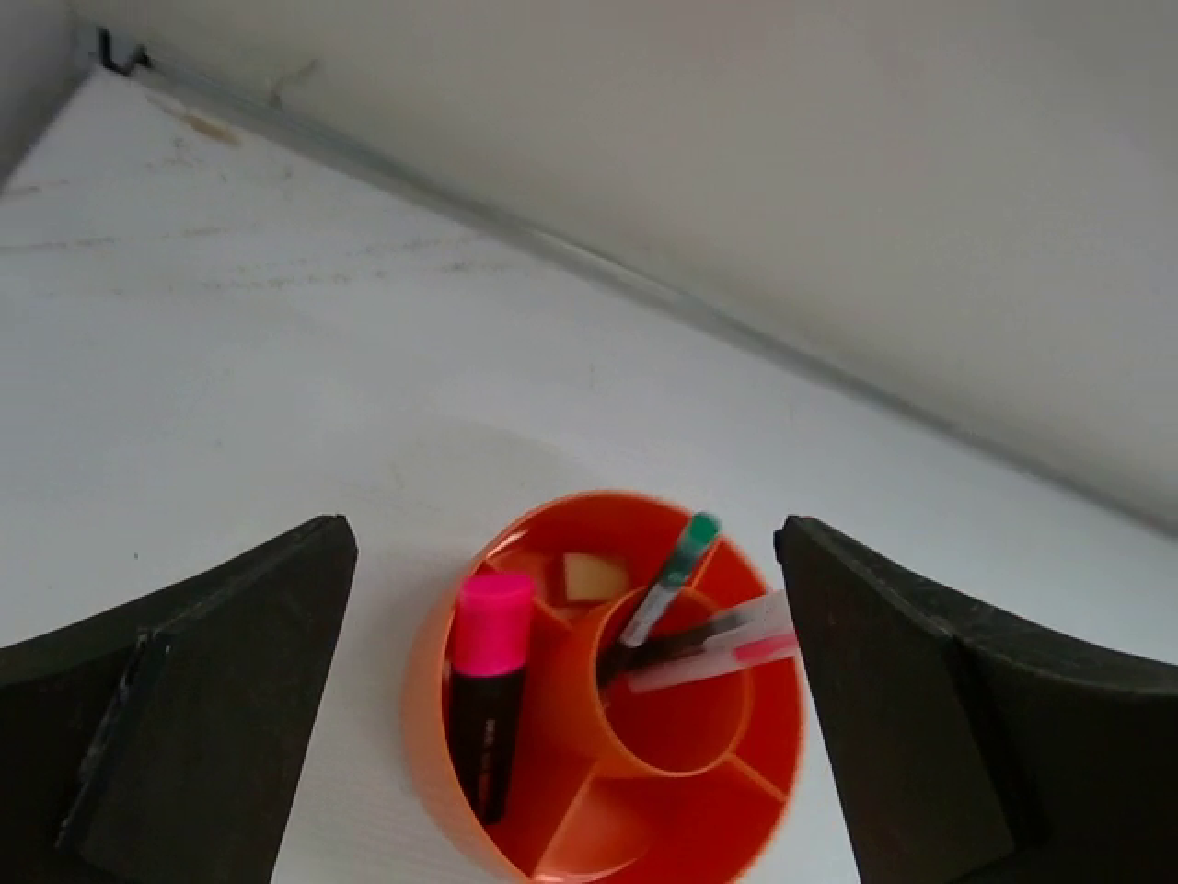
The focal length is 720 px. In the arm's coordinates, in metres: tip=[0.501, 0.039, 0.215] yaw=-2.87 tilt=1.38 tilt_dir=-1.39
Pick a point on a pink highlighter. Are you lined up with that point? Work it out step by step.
Pink highlighter: pixel (492, 616)
Where the gripper would land if lowered vertically: (435, 641)
Offset right in the picture ~ 0.015 m
Offset up in the picture ~ 0.007 m
Picture right, in the arm's axes = (cos(yaw), sin(yaw)) = (cos(-2.87), sin(-2.87)) = (-0.963, -0.268)
Picture up, in the arm's axes = (-sin(yaw), cos(yaw)) = (0.268, -0.963)
Move = offset right * picture right + offset up * picture up = 0.015 * (-0.963, -0.268) + 0.007 * (0.268, -0.963) = (-0.013, -0.011) m
Target = tip + move = (0.501, 0.039) + (-0.013, -0.011) = (0.488, 0.028) m
Distance to move = sqrt((-0.013)**2 + (-0.011)**2) = 0.017 m
Lined up (within 0.02 m)? 0.017 < 0.02, so yes
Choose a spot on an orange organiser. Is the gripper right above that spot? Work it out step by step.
Orange organiser: pixel (612, 805)
Where the gripper would land if lowered vertically: (435, 641)
Offset right in the picture ~ 0.091 m
Offset up in the picture ~ -0.048 m
Picture right, in the arm's axes = (cos(yaw), sin(yaw)) = (cos(-2.87), sin(-2.87)) = (-0.963, -0.268)
Picture up, in the arm's axes = (-sin(yaw), cos(yaw)) = (0.268, -0.963)
Move = offset right * picture right + offset up * picture up = 0.091 * (-0.963, -0.268) + (-0.048) * (0.268, -0.963) = (-0.100, 0.022) m
Target = tip + move = (0.501, 0.039) + (-0.100, 0.022) = (0.401, 0.061) m
Distance to move = sqrt((-0.100)**2 + 0.022**2) = 0.102 m
Lined up (within 0.02 m)? 0.102 >= 0.02, so no
